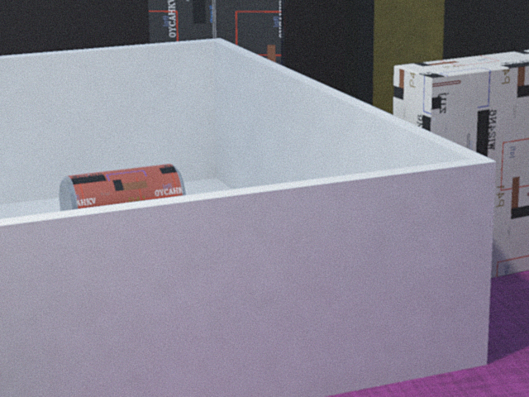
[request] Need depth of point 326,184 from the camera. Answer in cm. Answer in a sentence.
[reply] The z-distance from the camera to point 326,184 is 92.6 centimetres.
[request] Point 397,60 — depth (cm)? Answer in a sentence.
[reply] Looking through the camera, point 397,60 is about 515.2 centimetres away.
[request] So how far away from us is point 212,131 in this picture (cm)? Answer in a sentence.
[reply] The distance between the lens and point 212,131 is 152.2 centimetres.
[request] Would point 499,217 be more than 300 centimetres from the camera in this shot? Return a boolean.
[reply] False
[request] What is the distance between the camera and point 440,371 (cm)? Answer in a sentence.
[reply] From where the picture was taken, point 440,371 is about 101.2 centimetres away.
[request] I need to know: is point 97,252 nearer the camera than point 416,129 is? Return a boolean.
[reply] True
